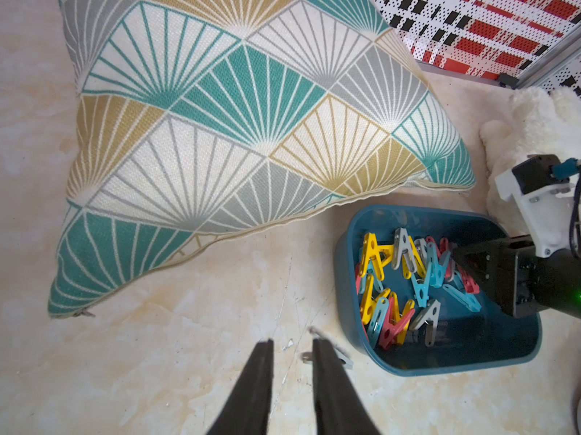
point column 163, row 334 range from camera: 24.6 centimeters.
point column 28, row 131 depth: 27.8 centimeters.
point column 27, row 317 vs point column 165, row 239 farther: Point column 27, row 317.
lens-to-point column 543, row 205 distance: 24.2 centimeters.
